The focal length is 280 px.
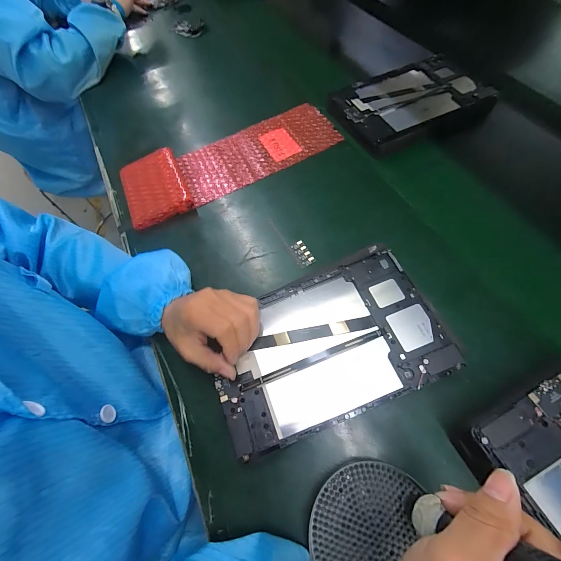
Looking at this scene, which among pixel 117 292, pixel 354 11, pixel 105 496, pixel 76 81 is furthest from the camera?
pixel 354 11

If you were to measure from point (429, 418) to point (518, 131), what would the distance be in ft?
1.605

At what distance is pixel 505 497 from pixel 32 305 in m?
0.364

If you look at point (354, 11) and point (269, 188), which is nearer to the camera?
point (269, 188)

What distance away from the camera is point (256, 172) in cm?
44.6

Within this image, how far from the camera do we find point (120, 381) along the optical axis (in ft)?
1.033

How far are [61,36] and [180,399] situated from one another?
737mm

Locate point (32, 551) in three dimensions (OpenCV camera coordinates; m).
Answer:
(-0.165, 0.180, 0.188)

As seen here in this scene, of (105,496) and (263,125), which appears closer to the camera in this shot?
(105,496)

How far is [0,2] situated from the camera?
52.0cm

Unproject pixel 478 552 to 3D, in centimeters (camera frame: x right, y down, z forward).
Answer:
(9.7, 13.3, 13.9)

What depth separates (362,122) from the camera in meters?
0.446

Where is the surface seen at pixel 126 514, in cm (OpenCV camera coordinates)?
(-13.2, 20.1, 24.3)

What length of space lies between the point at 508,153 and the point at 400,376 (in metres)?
0.425

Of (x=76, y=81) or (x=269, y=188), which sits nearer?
(x=269, y=188)

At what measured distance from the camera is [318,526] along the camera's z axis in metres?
0.249

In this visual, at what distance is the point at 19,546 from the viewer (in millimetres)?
182

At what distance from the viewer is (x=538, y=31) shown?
2.323 ft

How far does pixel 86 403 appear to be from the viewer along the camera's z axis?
11.37 inches

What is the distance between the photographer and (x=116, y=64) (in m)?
0.682

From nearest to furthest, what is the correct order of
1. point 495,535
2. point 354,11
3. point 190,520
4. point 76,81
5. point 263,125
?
point 495,535 < point 190,520 < point 263,125 < point 76,81 < point 354,11

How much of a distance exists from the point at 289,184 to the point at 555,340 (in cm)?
38.0

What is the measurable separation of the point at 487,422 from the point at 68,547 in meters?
0.332
